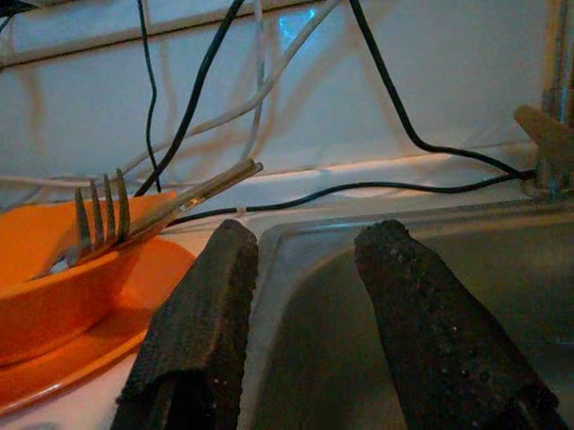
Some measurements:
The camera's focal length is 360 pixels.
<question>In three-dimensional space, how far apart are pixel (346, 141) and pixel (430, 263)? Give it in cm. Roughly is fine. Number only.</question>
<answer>31</answer>
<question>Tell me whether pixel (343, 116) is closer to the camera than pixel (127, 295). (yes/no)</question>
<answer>no</answer>
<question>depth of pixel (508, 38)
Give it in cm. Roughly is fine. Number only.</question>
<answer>32</answer>
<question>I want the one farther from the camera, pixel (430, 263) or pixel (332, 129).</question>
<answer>pixel (332, 129)</answer>
